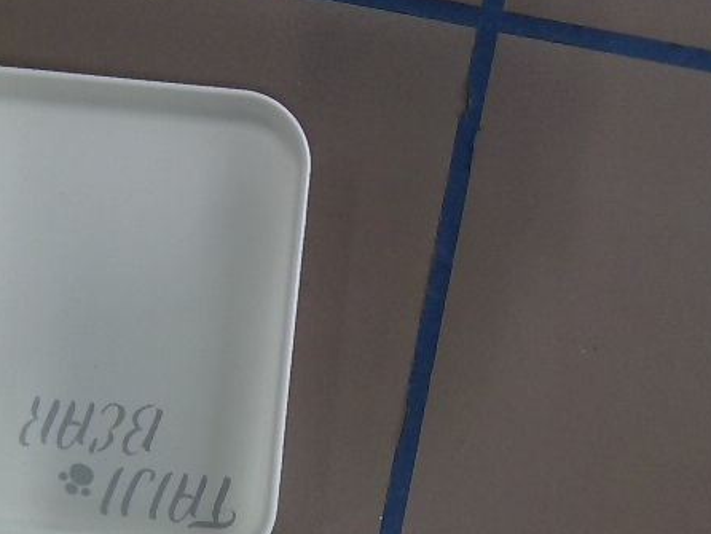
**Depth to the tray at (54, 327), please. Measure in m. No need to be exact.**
0.34 meters.

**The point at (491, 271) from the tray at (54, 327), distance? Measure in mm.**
208 millimeters.

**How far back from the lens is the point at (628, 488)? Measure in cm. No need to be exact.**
35 centimeters.

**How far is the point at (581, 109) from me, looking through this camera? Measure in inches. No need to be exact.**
14 inches.

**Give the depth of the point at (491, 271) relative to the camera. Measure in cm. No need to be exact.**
35 centimeters.

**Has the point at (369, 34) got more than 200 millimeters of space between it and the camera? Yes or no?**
Yes.

